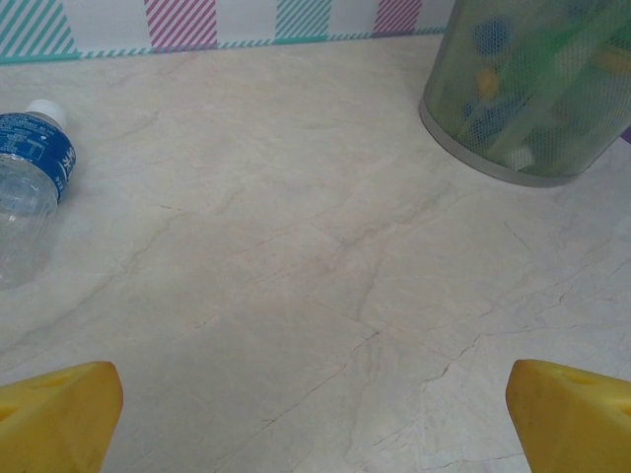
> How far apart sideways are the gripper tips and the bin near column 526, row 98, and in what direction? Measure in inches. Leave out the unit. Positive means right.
8.0
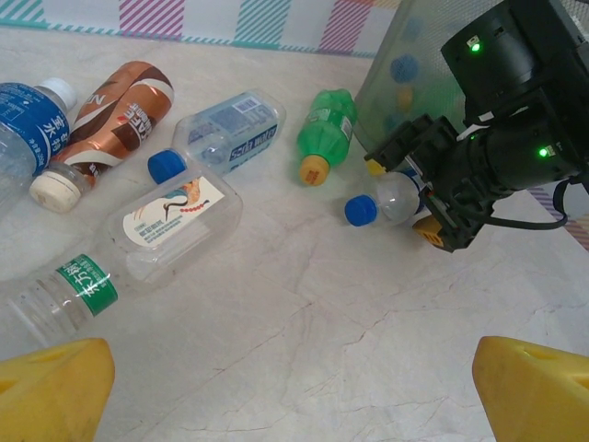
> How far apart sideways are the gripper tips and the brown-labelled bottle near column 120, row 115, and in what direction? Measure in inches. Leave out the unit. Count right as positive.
-5.8
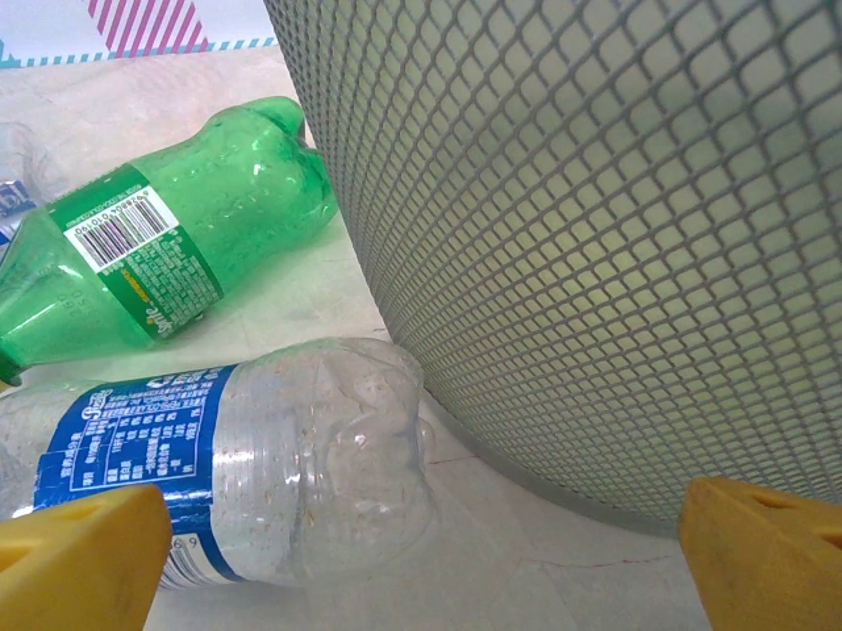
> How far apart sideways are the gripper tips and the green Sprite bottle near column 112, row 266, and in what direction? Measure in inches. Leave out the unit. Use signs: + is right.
-4.0
